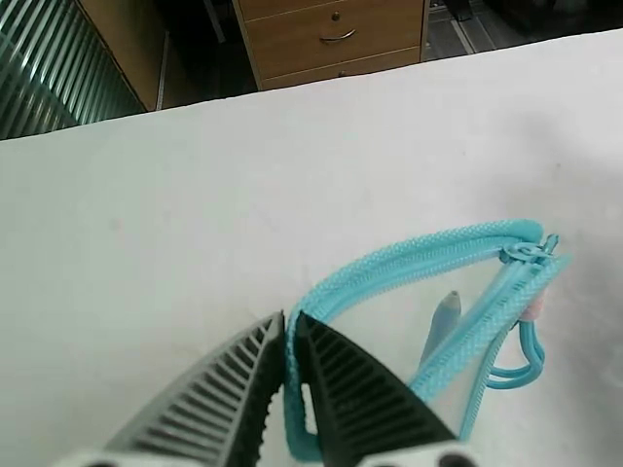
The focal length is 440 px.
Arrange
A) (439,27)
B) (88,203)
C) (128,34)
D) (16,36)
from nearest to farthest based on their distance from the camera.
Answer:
(88,203) < (16,36) < (128,34) < (439,27)

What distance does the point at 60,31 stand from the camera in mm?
898

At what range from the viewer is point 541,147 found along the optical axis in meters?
0.384

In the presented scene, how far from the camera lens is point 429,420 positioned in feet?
0.282

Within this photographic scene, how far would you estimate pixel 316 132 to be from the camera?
0.424 metres

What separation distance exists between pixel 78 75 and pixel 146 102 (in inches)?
10.28

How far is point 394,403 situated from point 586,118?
0.404 metres

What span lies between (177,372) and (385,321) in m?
0.157

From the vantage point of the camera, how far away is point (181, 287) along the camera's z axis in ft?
1.171

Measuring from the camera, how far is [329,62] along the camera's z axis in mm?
1288

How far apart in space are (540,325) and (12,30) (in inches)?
36.65

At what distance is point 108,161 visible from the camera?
1.435 ft

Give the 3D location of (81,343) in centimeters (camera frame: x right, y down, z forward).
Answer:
(-18.0, 8.5, 34.3)

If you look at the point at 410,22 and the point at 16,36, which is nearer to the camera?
the point at 16,36

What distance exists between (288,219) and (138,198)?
0.145 metres

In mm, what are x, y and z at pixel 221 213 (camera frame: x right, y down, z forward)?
(-81, -18, 390)

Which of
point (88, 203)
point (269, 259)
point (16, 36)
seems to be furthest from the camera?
point (16, 36)

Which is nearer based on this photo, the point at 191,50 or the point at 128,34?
the point at 128,34

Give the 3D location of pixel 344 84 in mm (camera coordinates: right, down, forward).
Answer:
(32, -154, 452)

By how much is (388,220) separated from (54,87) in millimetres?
809

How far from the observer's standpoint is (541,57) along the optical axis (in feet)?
1.434

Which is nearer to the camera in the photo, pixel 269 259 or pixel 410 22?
pixel 269 259

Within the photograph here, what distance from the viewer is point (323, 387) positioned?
10.1 centimetres
